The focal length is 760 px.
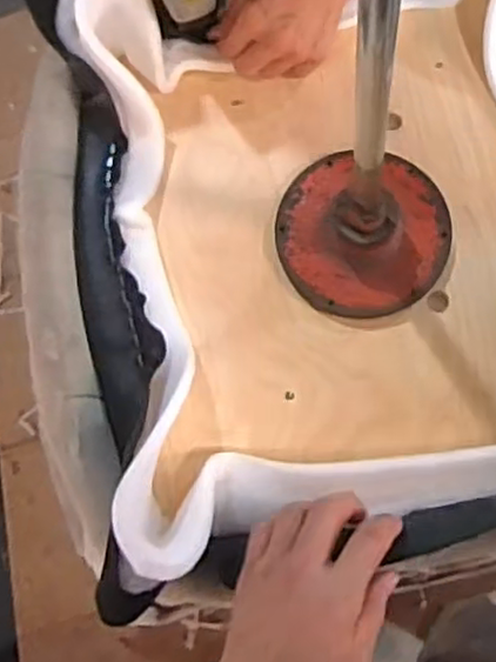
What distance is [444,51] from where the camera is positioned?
66.6cm

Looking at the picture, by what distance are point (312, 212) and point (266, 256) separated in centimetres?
5.4

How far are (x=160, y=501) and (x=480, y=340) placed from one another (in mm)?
282

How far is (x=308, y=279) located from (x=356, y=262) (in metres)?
0.04

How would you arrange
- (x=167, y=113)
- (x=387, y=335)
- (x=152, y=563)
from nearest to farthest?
1. (x=152, y=563)
2. (x=387, y=335)
3. (x=167, y=113)

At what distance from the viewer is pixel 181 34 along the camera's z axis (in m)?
0.66

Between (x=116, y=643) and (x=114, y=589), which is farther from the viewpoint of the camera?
(x=116, y=643)

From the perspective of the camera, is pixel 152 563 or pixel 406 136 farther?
pixel 406 136

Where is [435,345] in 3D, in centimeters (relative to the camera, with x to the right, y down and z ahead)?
(15.5, 1.1, 61.4)

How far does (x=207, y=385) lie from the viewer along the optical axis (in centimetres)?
63.1

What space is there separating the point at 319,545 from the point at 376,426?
0.13 metres

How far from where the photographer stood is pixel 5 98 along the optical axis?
76.7 cm

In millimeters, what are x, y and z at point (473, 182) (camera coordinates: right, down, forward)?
(196, -129, 631)

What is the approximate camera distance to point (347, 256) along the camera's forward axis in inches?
24.66

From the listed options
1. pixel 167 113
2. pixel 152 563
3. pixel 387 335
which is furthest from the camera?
pixel 167 113

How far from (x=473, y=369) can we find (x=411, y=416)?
64 mm

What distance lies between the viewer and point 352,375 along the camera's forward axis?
24.31 inches

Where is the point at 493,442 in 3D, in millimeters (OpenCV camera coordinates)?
(198, 89, 604)

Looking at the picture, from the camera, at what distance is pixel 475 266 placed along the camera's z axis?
615 mm

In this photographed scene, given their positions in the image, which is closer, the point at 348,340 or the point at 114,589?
the point at 114,589

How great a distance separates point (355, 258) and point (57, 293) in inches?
9.66

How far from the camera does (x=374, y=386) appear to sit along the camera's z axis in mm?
614

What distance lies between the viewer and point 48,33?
2.119 feet
